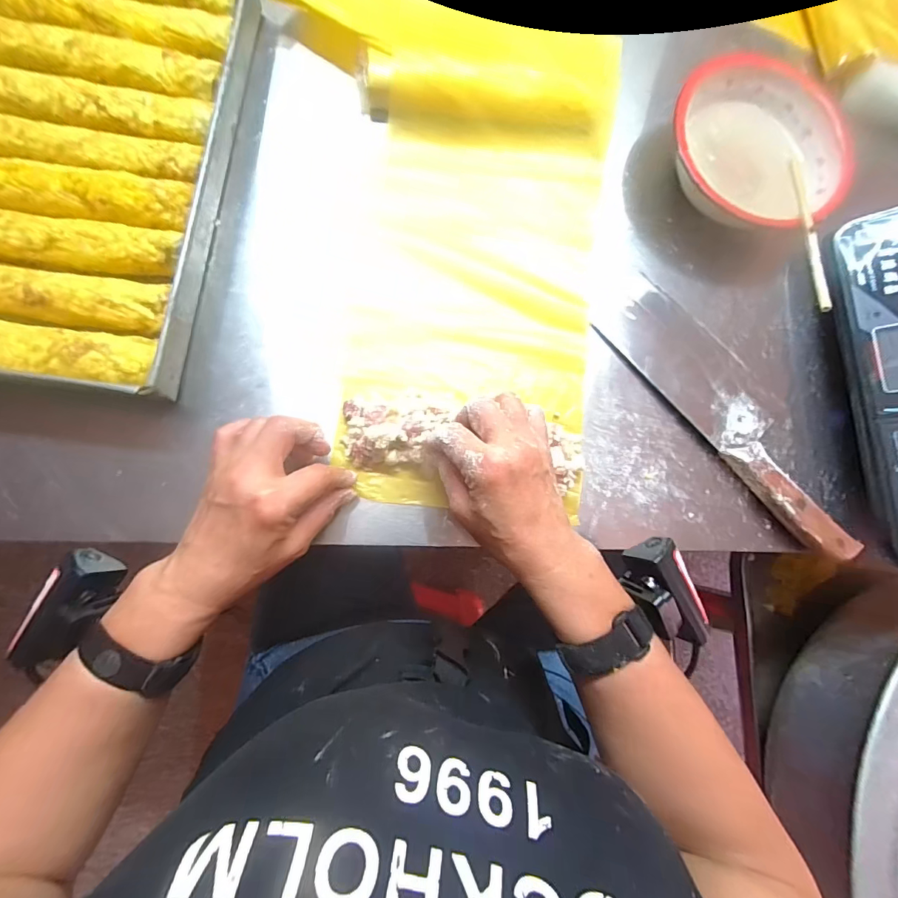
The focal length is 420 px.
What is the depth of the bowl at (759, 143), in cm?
40.3
